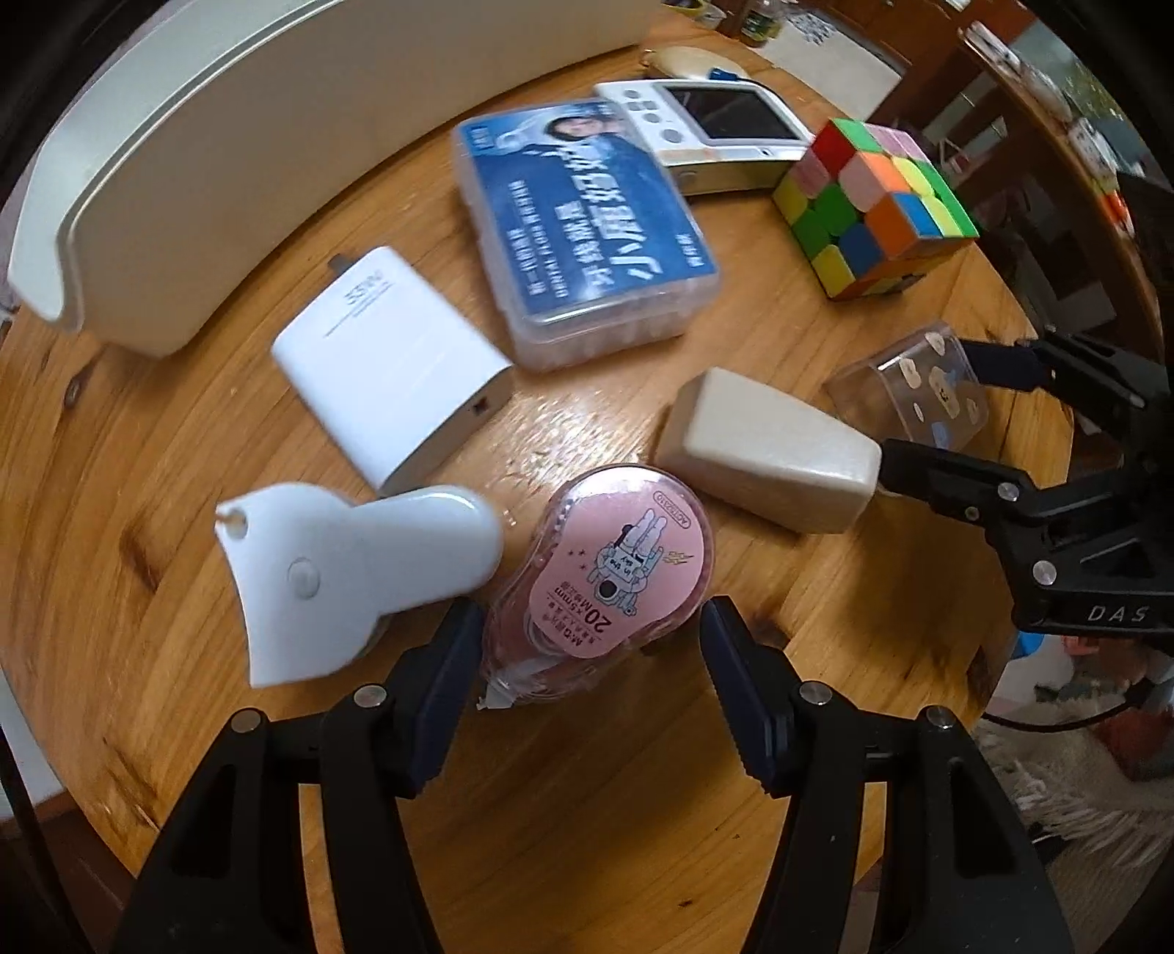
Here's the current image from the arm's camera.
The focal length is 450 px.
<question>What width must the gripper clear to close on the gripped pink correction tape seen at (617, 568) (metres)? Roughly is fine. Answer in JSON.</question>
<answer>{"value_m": 0.04}</answer>
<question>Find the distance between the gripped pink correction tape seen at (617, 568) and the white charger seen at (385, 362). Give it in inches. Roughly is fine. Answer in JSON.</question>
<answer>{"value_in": 3}</answer>
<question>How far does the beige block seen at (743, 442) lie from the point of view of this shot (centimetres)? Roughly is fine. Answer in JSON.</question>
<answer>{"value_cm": 10}</answer>
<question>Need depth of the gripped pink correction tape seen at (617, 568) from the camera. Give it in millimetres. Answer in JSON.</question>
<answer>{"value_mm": 102}</answer>
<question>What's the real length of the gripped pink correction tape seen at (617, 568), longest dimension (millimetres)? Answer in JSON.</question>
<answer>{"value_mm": 64}</answer>
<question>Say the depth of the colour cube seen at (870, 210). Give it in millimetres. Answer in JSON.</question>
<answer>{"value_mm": 105}</answer>
